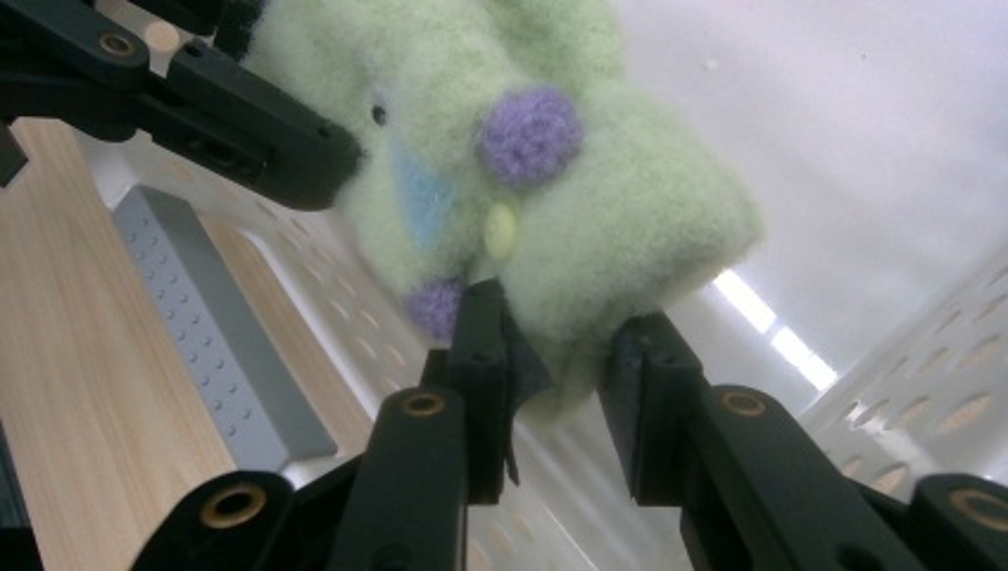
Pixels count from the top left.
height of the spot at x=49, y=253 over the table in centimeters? 0.0 cm
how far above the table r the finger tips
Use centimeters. 5.4 cm
